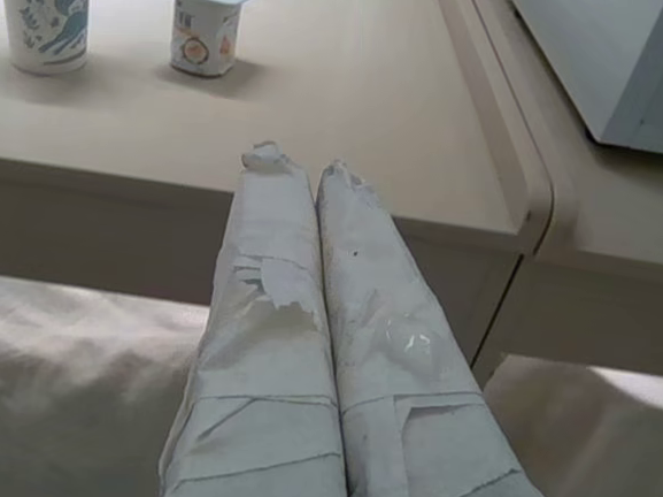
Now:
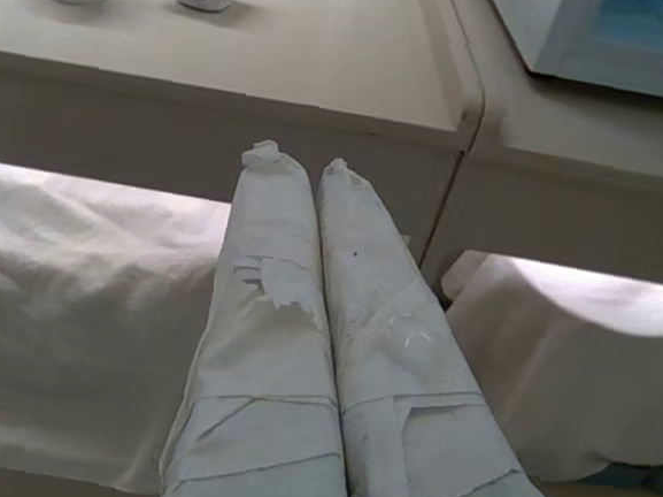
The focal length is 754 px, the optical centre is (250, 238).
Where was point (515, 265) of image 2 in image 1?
hidden
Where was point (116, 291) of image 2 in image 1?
[111, 382]
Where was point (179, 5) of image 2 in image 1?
[172, 69]
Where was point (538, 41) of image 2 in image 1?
[607, 105]
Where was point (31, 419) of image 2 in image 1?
out of view
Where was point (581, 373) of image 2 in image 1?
[644, 462]
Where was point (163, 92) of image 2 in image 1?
[155, 193]
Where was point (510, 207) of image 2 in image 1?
[581, 314]
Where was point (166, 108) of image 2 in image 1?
[159, 211]
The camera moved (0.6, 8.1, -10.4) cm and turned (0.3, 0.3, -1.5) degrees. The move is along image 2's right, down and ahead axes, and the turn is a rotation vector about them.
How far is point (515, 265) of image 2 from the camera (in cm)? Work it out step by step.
In image 1: hidden, so can't triangulate
Depth by eye ≈ 84.7 cm
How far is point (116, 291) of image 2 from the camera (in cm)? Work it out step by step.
In image 1: (111, 382)
Lens distortion: small
With the camera's turn undone = (111, 382) rotated by (-0.3, -0.3, 1.5) degrees = (103, 382)
Disparity in y = 382 − 291 = 91 px
Pixels from centre = 382 − 238 = 144 px
Depth = (focal length × move down − pixels from centre × move ahead) ÷ disparity = (754 × 8.1 − 144 × (-10.4)) ÷ 91 = (6107.4 − (-1497.6)) ÷ 91 = 7605 ÷ 91 = 83.6 cm
